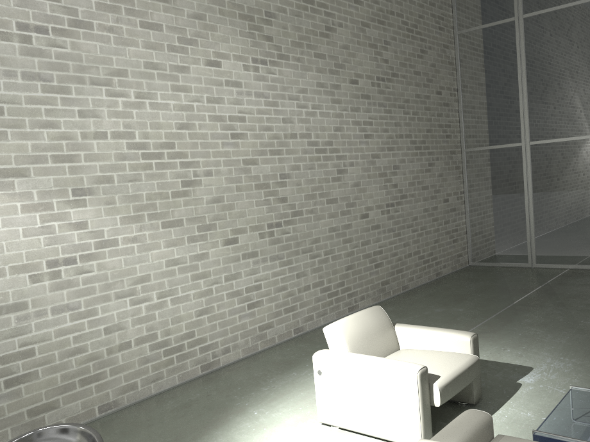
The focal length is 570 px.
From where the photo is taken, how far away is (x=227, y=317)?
5610mm

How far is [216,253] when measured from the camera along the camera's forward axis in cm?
552

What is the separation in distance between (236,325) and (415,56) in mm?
5230

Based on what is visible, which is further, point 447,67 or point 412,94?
point 447,67

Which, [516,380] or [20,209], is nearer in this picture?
[20,209]

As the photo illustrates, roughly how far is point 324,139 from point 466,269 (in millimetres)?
4169

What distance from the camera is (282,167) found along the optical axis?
629 centimetres

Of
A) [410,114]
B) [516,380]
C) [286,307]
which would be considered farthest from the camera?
[410,114]

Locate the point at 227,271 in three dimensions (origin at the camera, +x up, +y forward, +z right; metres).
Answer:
(-0.50, 5.63, -0.67)

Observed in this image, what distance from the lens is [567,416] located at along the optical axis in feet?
10.8

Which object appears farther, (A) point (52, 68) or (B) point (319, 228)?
(B) point (319, 228)

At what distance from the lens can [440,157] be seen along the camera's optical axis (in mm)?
9250

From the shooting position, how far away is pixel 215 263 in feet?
18.1

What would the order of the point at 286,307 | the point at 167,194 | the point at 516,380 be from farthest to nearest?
the point at 286,307 > the point at 167,194 > the point at 516,380

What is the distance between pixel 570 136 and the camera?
28.6ft

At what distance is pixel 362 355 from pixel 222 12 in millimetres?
3684

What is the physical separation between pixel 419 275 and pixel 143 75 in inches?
209

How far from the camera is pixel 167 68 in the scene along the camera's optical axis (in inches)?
202

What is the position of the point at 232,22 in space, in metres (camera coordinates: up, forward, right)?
(2.01, 5.76, -0.63)

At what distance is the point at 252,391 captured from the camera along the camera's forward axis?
4816 mm

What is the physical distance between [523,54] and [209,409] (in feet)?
24.4

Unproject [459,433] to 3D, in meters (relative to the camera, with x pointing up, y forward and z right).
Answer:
(-0.97, 2.58, 0.75)

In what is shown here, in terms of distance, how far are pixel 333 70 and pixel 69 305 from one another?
4302 millimetres
